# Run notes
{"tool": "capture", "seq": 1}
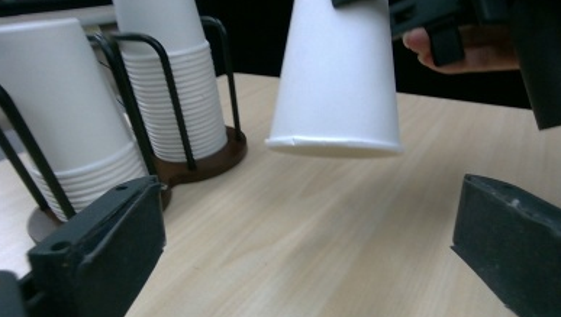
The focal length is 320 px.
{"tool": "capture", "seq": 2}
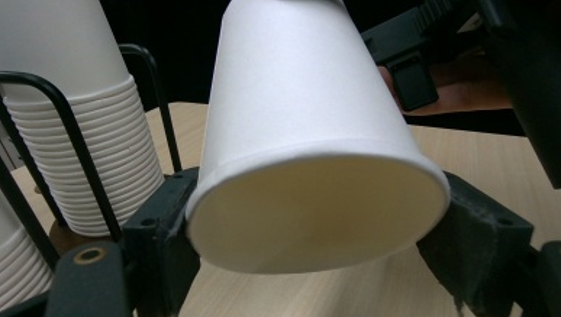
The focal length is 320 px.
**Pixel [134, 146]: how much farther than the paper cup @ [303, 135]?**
16.3 centimeters

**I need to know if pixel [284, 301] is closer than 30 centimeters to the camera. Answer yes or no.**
yes

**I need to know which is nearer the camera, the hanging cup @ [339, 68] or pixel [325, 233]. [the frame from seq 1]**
the hanging cup @ [339, 68]

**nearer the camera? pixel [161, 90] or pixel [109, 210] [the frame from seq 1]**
pixel [109, 210]

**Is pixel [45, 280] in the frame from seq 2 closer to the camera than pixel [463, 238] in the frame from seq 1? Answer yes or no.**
no

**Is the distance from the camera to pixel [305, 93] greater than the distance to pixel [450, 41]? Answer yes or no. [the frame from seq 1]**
no

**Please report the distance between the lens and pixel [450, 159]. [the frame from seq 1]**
29.1 centimeters

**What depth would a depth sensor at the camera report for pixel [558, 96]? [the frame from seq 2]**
13.1 centimeters

